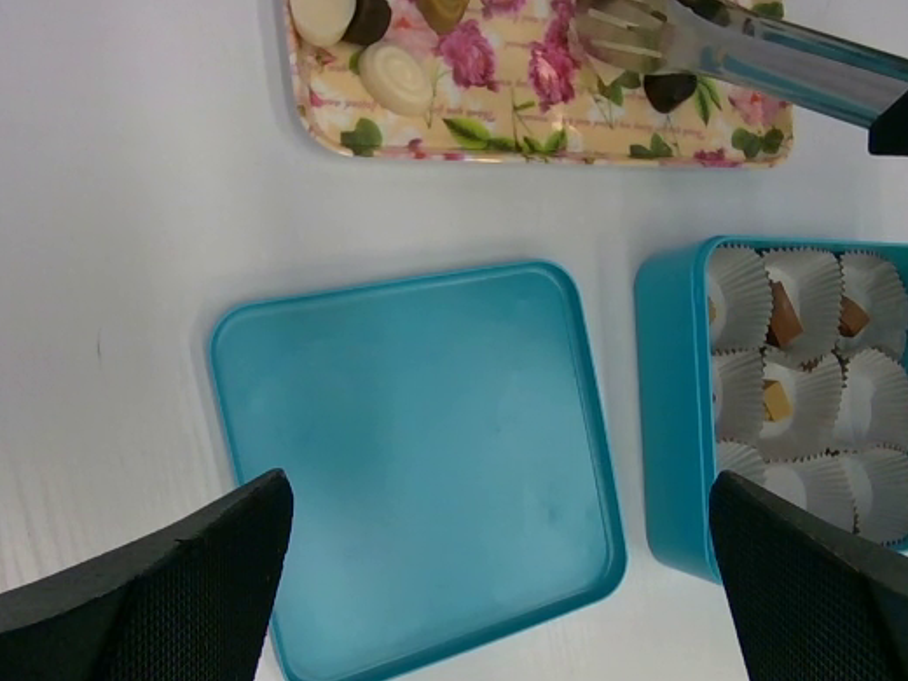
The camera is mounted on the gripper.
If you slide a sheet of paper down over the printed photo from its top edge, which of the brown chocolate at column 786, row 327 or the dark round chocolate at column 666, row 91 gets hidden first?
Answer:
the dark round chocolate
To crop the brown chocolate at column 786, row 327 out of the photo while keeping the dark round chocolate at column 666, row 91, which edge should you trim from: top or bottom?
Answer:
bottom
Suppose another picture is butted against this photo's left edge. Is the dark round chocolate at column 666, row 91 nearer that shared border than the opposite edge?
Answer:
no
